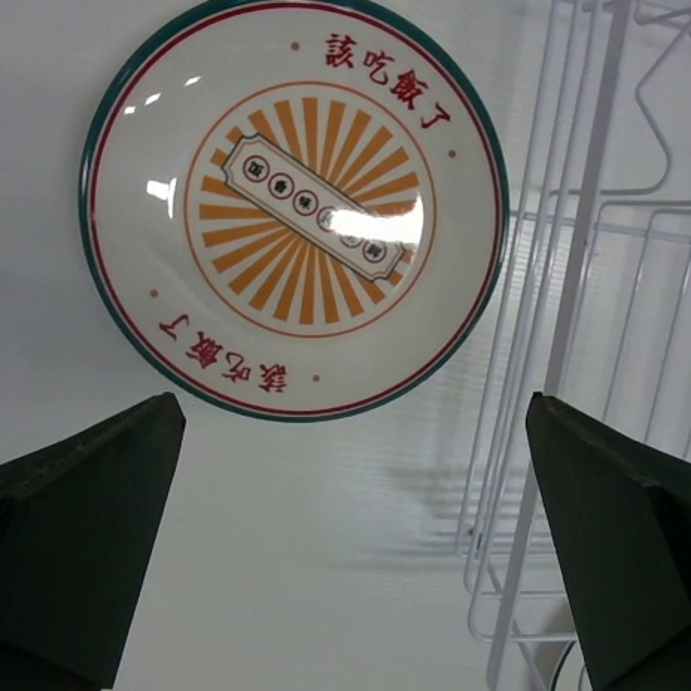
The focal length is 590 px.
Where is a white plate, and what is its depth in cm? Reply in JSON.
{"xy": [294, 195], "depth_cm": 28.5}
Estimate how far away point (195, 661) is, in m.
0.334
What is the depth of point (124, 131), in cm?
25.3
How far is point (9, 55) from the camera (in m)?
0.252
